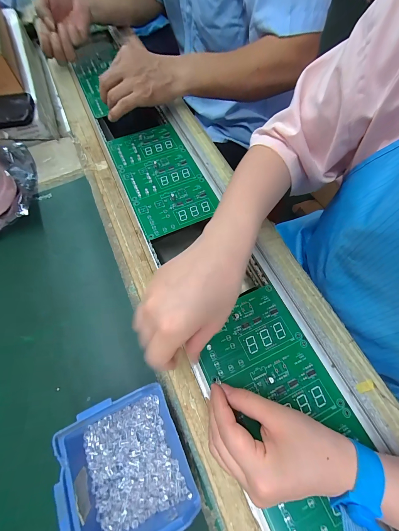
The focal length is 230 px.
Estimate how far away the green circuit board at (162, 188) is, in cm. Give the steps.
Edges: (143, 131), (184, 227)
True span: about 17.7 cm
Span in the image = sqrt((184 - 143)^2 + (227 - 131)^2) = 104 px
Depth = focal length * true span / span in the image = 230 * 17.7 / 104 = 39.1 cm
